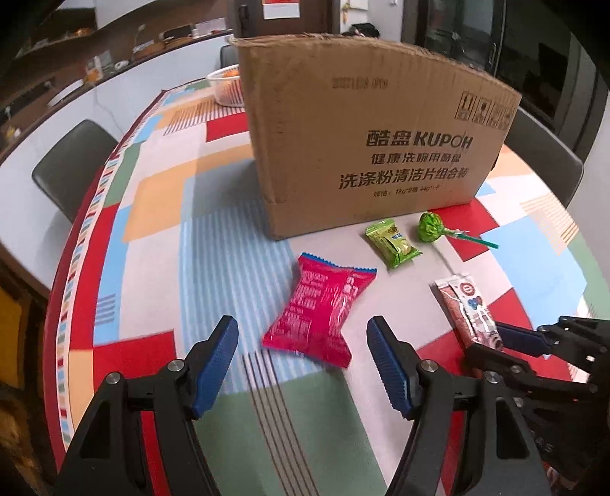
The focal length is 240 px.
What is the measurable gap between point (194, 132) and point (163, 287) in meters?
0.31

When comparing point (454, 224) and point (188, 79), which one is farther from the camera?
point (188, 79)

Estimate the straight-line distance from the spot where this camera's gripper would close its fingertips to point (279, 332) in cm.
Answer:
2.0

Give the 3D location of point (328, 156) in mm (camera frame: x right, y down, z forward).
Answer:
(16, -64, 135)

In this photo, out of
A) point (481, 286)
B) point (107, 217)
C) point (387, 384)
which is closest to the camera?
point (387, 384)

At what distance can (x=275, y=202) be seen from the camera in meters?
0.16

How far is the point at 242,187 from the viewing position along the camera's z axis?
0.24 metres

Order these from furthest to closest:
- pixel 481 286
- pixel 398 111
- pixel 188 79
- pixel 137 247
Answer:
pixel 188 79, pixel 137 247, pixel 481 286, pixel 398 111

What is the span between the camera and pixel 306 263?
16.6 cm

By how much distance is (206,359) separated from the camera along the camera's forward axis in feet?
0.27

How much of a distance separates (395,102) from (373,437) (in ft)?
0.67

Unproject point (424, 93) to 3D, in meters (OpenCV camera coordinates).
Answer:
(0.074, -0.101, 0.102)

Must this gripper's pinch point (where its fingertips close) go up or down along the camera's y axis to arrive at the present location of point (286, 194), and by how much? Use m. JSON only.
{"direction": "up", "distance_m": 0.078}

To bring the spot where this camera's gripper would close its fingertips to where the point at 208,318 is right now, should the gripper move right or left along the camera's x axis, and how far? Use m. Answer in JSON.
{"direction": "left", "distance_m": 0.069}

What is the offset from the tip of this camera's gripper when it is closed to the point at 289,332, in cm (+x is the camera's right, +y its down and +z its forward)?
(-0.7, 1.0, 0.7)

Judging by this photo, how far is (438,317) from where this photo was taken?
15.3cm

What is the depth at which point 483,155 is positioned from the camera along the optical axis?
15.3cm

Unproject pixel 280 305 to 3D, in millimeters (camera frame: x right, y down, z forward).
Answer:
(-16, 33, 166)

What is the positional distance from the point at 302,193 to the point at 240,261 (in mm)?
75

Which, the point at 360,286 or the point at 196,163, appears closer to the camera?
the point at 360,286

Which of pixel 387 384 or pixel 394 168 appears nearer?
pixel 387 384

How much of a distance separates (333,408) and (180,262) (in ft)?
0.55

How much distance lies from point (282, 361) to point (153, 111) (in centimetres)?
77.1

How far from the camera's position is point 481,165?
0.16 m

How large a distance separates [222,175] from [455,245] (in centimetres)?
26.6

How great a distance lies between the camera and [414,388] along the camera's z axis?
0.07 meters

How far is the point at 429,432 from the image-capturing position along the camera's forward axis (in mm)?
44
